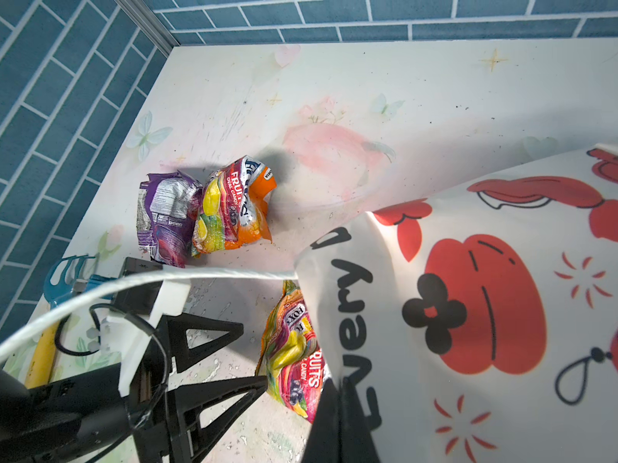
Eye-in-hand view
Let me know the depth of the blue toy rake at pixel x=65, y=276.
(A) 26.1cm
(B) 7.3cm
(C) 49.4cm
(D) 13.8cm
C
Is pixel x=500, y=75 farther from the camera than pixel x=110, y=400, or is it the other way around?
(A) pixel x=500, y=75
(B) pixel x=110, y=400
A
Tell which is farther away: pixel x=449, y=114 or pixel x=156, y=318.
(A) pixel x=449, y=114
(B) pixel x=156, y=318
A
For this image, determine the depth of pixel x=477, y=154.
(A) 30.2cm
(B) 15.4cm
A
